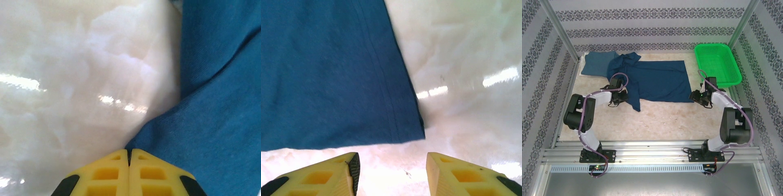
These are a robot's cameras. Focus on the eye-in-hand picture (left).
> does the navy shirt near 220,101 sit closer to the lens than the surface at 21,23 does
No
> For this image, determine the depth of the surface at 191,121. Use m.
0.099 m
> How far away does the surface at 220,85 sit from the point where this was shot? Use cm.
10.1 cm
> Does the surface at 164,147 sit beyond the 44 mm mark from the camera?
Yes
